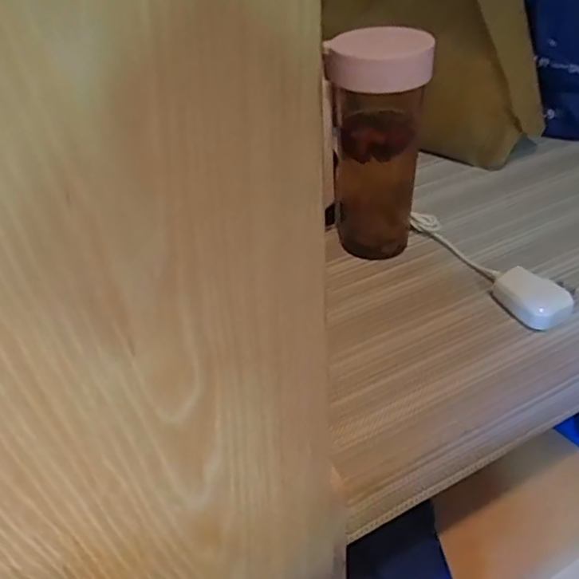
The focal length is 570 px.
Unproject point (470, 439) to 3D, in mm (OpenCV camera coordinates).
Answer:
(127, 106, 399)

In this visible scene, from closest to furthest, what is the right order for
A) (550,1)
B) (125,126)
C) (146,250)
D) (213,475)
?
1. (125,126)
2. (146,250)
3. (213,475)
4. (550,1)

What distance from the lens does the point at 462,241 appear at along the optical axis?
548 mm

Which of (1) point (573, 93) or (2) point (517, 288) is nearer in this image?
(2) point (517, 288)

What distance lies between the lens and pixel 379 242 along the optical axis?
540 millimetres

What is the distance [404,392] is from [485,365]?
0.229ft

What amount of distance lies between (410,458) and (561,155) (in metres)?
0.455

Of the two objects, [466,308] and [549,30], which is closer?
[466,308]

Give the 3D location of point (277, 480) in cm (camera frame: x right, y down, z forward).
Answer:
(-0.6, 9.6, 28.6)

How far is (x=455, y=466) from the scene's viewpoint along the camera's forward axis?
1.342 ft

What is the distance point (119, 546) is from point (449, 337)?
30.5cm

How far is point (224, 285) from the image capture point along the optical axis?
201mm

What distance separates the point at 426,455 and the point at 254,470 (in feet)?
0.516

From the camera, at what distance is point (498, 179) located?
2.084ft

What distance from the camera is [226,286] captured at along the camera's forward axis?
0.202 m

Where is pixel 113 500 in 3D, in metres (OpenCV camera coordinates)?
(-0.072, 0.087, 0.233)

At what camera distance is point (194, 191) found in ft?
0.578

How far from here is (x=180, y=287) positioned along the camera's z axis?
0.634 ft

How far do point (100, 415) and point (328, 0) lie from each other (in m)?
0.640

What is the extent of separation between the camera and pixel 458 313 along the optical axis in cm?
48.2

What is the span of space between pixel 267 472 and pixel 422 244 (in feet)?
1.107

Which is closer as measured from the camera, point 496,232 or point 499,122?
point 496,232

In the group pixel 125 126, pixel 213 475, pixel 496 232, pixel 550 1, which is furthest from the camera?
pixel 550 1
